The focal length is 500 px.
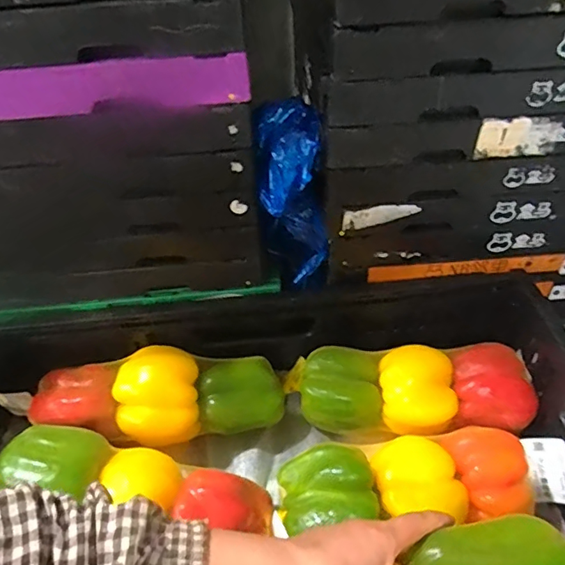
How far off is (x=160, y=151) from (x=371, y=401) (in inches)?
12.34

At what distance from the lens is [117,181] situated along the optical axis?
0.438m

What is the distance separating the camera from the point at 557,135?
1.454ft

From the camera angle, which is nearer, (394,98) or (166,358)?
(394,98)

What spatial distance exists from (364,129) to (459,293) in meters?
0.219

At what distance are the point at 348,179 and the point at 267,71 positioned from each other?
39.3 cm

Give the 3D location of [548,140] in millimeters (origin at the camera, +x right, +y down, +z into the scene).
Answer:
(239, -127, 446)

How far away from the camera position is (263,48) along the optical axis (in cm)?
74.4

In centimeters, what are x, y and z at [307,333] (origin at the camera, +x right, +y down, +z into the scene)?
(2.9, 5.8, 56.5)

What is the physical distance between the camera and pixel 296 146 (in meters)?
0.438

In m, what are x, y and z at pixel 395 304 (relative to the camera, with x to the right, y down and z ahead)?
(0.124, 0.024, 0.546)

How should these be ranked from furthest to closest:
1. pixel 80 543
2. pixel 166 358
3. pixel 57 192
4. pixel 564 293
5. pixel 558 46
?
pixel 564 293
pixel 166 358
pixel 57 192
pixel 558 46
pixel 80 543

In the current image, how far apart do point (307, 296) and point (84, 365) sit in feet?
0.831

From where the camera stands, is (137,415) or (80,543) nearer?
(80,543)

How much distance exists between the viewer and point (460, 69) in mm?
398

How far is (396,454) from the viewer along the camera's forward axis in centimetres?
45.0

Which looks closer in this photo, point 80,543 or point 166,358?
point 80,543

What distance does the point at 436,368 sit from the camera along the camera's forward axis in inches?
19.94

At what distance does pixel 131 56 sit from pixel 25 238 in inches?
8.80

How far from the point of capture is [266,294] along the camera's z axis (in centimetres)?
53.2

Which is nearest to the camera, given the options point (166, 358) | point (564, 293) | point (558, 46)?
point (558, 46)

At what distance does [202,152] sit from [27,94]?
141 millimetres

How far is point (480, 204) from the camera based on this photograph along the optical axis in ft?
1.597
